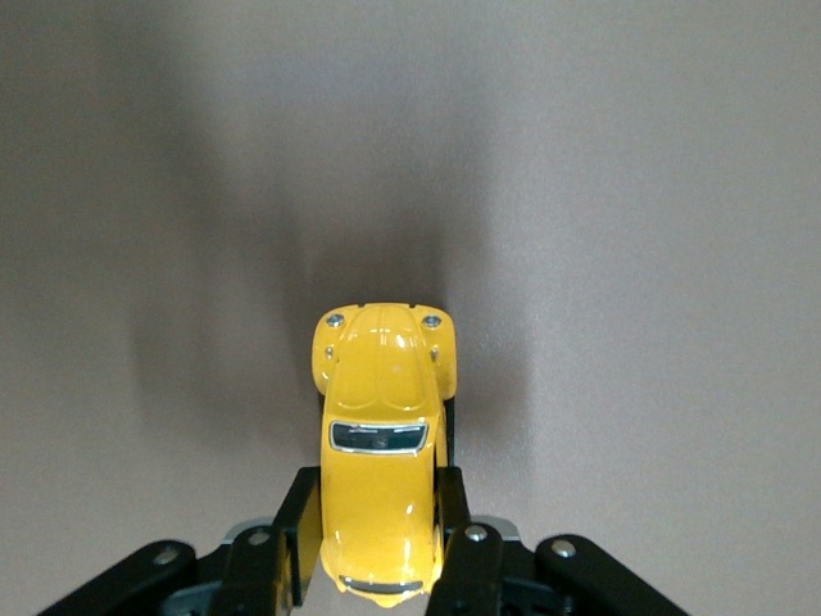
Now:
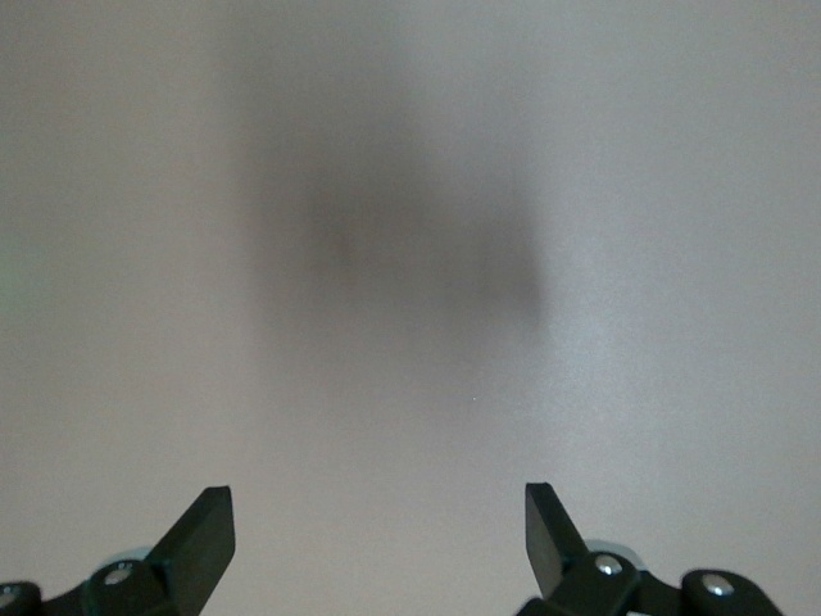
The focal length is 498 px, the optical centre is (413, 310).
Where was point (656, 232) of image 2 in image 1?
out of view
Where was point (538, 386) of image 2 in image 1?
[676, 474]
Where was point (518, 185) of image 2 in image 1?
[680, 44]
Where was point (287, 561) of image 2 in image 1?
out of view
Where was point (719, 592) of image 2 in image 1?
on the gripper
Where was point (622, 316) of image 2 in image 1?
out of view
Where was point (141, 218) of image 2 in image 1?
out of view
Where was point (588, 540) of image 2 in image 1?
on the gripper
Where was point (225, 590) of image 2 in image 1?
out of view
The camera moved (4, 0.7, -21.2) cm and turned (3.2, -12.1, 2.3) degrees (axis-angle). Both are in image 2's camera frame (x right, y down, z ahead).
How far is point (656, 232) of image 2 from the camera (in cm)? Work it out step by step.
Same point in image 1: out of view, so can't triangulate
Depth by eye ≈ 33.6 cm
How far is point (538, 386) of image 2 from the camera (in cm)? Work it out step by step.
Same point in image 1: (676, 474)
Lens distortion: small
Without the rotation = (676, 474) rotated by (-3.2, 12.1, -2.3) degrees = (847, 519)
Shift in x = 847 − 538 = 309 px
Pixels from centre = 847 − 413 = 434 px
Depth = (focal length × move right − pixels from centre × move ahead) ÷ shift = (498 × 4 − 434 × (-21.2)) ÷ 309 = (1992 − (-9200.8)) ÷ 309 = 11192.8 ÷ 309 = 36.2 cm
